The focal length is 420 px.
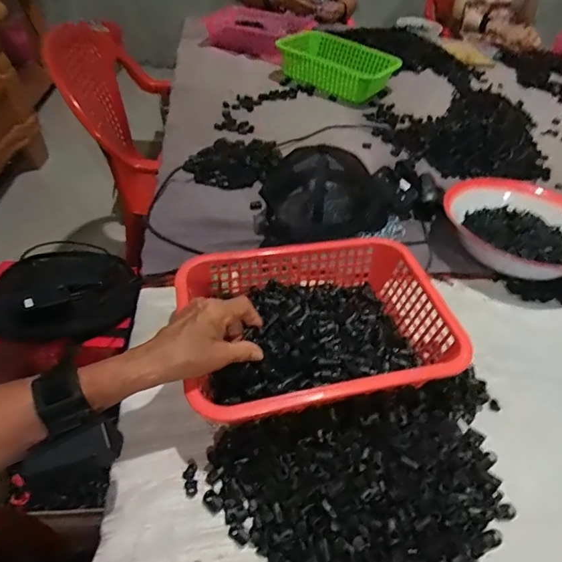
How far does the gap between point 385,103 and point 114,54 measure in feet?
2.12

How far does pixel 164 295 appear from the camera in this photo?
564mm

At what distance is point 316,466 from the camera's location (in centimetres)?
40.2

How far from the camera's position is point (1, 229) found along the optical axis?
4.302 ft

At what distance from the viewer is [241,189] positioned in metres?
0.73

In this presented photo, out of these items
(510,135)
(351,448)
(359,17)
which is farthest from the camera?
(359,17)

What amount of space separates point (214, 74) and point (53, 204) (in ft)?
2.23

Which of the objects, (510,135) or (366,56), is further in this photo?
(366,56)

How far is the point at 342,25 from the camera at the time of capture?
161.9 centimetres

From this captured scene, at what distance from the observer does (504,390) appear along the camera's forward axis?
20.29 inches

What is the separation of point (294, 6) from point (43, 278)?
4.625 feet

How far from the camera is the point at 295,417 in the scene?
439 millimetres

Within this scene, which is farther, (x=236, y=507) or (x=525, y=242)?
(x=525, y=242)

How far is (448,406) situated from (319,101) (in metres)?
0.81

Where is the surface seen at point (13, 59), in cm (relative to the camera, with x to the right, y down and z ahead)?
(-93.5, -77.4, 150.4)

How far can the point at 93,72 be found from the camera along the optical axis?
0.98m

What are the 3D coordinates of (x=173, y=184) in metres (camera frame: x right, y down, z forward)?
(-0.184, -0.165, 0.732)

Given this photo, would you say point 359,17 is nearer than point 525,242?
No

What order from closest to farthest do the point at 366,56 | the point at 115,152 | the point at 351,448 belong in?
the point at 351,448, the point at 115,152, the point at 366,56

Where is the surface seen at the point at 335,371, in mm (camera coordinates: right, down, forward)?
(58, 98, 453)

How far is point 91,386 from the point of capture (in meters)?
0.35

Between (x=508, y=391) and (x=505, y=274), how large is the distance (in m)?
0.22

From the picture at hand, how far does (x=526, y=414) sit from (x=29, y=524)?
55.6cm
